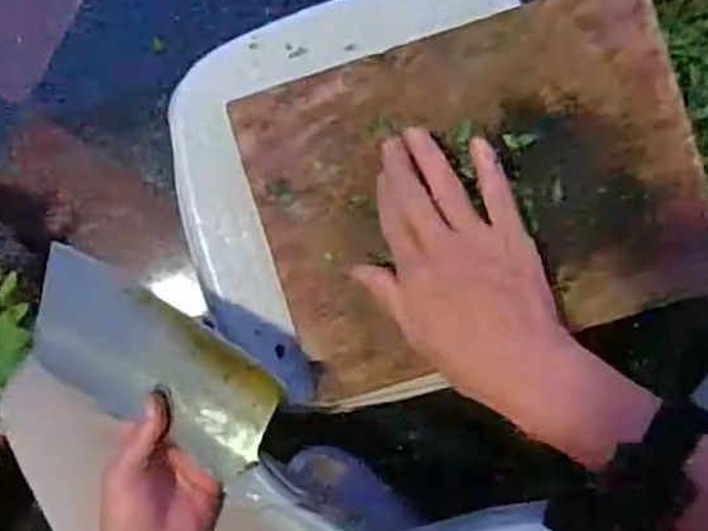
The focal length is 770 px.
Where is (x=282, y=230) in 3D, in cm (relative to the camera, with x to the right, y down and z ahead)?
(-4.6, -2.2, 48.5)

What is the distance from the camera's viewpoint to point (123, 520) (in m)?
0.439

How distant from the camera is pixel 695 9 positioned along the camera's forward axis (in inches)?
24.29

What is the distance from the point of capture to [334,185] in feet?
1.609

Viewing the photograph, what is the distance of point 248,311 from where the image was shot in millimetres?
498

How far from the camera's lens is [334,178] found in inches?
19.31

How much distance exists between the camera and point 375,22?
0.493m

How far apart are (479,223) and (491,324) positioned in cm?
5.4

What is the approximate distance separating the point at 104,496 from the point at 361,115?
280 millimetres

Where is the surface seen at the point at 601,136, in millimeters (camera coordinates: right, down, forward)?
(148, -77, 483)

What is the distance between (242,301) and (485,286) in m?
0.170

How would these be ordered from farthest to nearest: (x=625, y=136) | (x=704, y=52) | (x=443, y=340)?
1. (x=704, y=52)
2. (x=625, y=136)
3. (x=443, y=340)

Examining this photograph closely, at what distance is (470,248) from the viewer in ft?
1.367

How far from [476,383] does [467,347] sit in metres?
0.019

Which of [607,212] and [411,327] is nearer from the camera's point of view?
[411,327]

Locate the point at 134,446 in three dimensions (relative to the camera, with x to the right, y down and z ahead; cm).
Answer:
(-13.0, 10.7, 44.1)

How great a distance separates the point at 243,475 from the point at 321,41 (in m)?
0.273

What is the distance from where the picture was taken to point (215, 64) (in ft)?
1.641

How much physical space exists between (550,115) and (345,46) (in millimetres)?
134

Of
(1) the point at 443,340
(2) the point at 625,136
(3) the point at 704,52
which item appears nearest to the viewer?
(1) the point at 443,340

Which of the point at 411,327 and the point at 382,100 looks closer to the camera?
the point at 411,327

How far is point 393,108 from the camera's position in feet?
1.608

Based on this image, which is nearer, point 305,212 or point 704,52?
point 305,212
